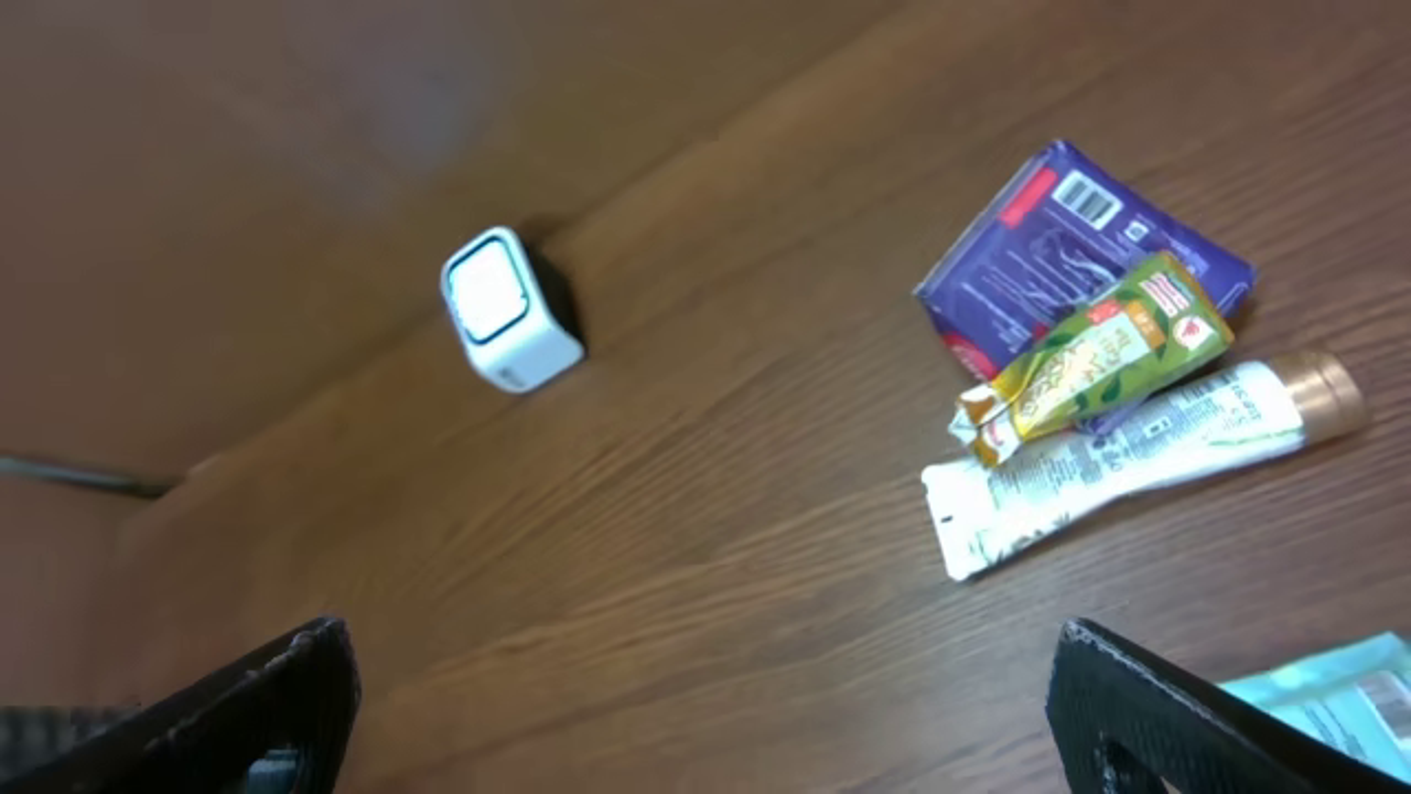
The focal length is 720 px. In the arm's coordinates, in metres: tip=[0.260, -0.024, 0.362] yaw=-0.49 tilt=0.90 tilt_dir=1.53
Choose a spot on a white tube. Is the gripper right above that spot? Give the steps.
White tube: pixel (1262, 409)
Spot straight below the gripper: (1019, 659)
Gap right in the image ≈ 0.130 m
Gap up in the image ≈ 0.115 m
Image right, in the arm's axes = (cos(yaw), sin(yaw)) = (cos(-0.49), sin(-0.49)) = (0.882, -0.471)
Image up, in the arm's axes = (-sin(yaw), cos(yaw)) = (0.471, 0.882)
Move = gap right × image right + gap up × image up = 0.130 × (0.882, -0.471) + 0.115 × (0.471, 0.882) = (0.169, 0.040) m
Target = tip + move = (0.260, -0.024) + (0.169, 0.040) = (0.429, 0.016) m
Distance to move = √(0.169² + 0.040²) = 0.174 m
Lined up (within 0.02 m)? 0.174 ≥ 0.02, so no
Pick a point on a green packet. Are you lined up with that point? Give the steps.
Green packet: pixel (1149, 331)
Spot straight below the gripper: (1019, 659)
Gap right in the image ≈ 0.088 m
Gap up in the image ≈ 0.151 m
Image right, in the arm's axes = (cos(yaw), sin(yaw)) = (cos(-0.49), sin(-0.49)) = (0.882, -0.471)
Image up, in the arm's axes = (-sin(yaw), cos(yaw)) = (0.471, 0.882)
Move = gap right × image right + gap up × image up = 0.088 × (0.882, -0.471) + 0.151 × (0.471, 0.882) = (0.149, 0.092) m
Target = tip + move = (0.260, -0.024) + (0.149, 0.092) = (0.409, 0.068) m
Distance to move = √(0.149² + 0.092²) = 0.175 m
Lined up (within 0.02 m)? 0.175 ≥ 0.02, so no
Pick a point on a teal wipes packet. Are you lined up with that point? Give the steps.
Teal wipes packet: pixel (1334, 693)
Spot straight below the gripper: (1019, 659)
Gap right in the image ≈ 0.129 m
Gap up in the image ≈ -0.013 m
Image right, in the arm's axes = (cos(yaw), sin(yaw)) = (cos(-0.49), sin(-0.49)) = (0.882, -0.471)
Image up, in the arm's axes = (-sin(yaw), cos(yaw)) = (0.471, 0.882)
Move = gap right × image right + gap up × image up = 0.129 × (0.882, -0.471) + (-0.013) × (0.471, 0.882) = (0.108, -0.072) m
Target = tip + move = (0.260, -0.024) + (0.108, -0.072) = (0.368, -0.096) m
Distance to move = √(0.108² + (-0.072)²) = 0.130 m
Lined up (within 0.02 m)? 0.130 ≥ 0.02, so no
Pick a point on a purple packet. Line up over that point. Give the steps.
Purple packet: pixel (1065, 230)
Spot straight below the gripper: (1019, 659)
Gap right in the image ≈ 0.062 m
Gap up in the image ≈ 0.224 m
Image right, in the arm's axes = (cos(yaw), sin(yaw)) = (cos(-0.49), sin(-0.49)) = (0.882, -0.471)
Image up, in the arm's axes = (-sin(yaw), cos(yaw)) = (0.471, 0.882)
Move = gap right × image right + gap up × image up = 0.062 × (0.882, -0.471) + 0.224 × (0.471, 0.882) = (0.160, 0.168) m
Target = tip + move = (0.260, -0.024) + (0.160, 0.168) = (0.420, 0.144) m
Distance to move = √(0.160² + 0.168²) = 0.232 m
Already lined up (within 0.02 m)? 0.232 ≥ 0.02, so no
